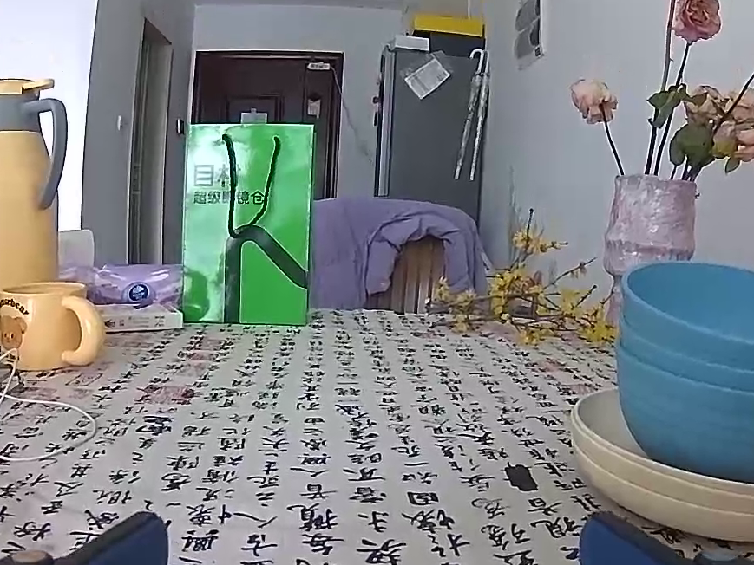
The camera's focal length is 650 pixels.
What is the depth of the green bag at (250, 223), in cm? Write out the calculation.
Physical size ≈ 17.0 cm
Opposite edges: (183, 222), (308, 225)
Size in the image = √((308 − 183)² + (225 − 222)²) = 125 px
Distance from the camera = focal length × physical size ÷ size in the image = 650 × 17.0 ÷ 125 = 88.4 cm
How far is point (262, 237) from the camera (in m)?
0.84
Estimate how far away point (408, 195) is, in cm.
339.5
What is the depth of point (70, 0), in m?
2.52
